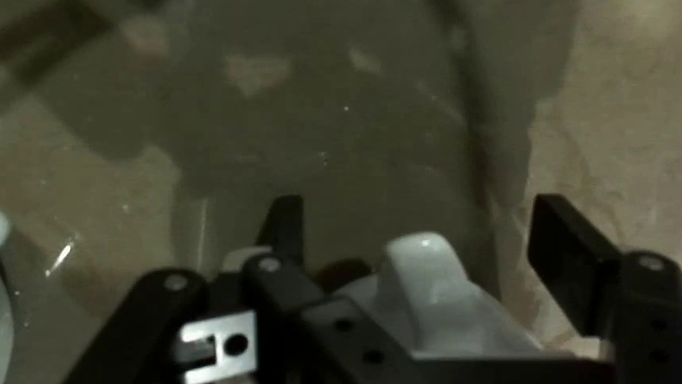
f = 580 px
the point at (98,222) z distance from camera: 159 mm
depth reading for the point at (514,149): 173 mm
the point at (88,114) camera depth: 146 mm
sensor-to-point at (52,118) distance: 145 mm
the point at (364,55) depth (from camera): 153 mm
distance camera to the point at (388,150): 166 mm
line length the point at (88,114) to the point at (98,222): 31 mm
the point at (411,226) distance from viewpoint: 177 mm
